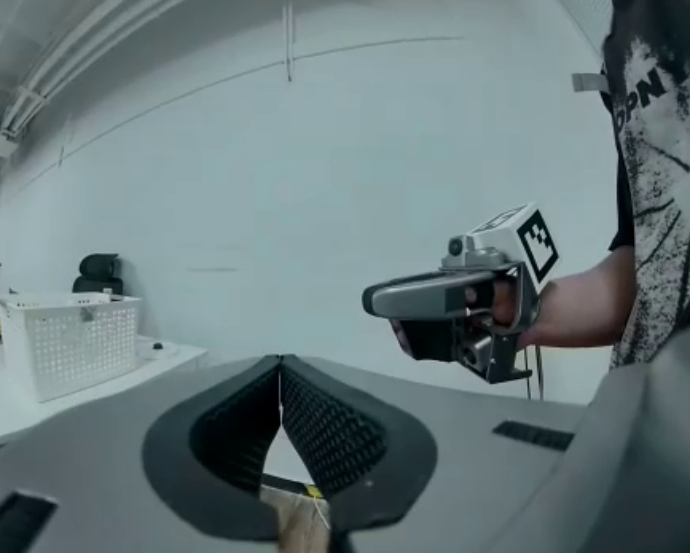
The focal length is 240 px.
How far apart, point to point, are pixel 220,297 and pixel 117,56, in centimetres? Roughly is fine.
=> Roughly 268 cm.
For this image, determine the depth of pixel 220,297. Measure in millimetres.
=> Roughly 1040 mm.
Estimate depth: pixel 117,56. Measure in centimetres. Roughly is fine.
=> Roughly 103 cm.
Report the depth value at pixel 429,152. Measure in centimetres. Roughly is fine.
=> Roughly 93 cm.
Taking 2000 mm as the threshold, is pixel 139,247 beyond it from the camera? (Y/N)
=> N.
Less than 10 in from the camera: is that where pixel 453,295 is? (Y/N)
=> Y.
